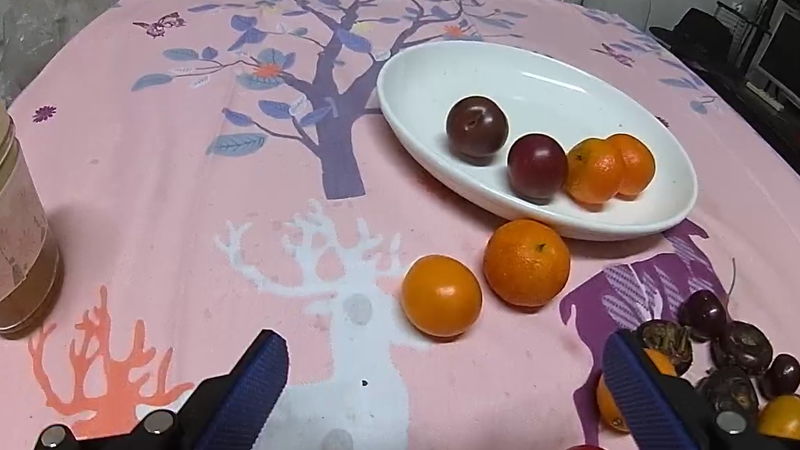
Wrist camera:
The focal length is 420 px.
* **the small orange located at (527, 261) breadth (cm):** 4.3
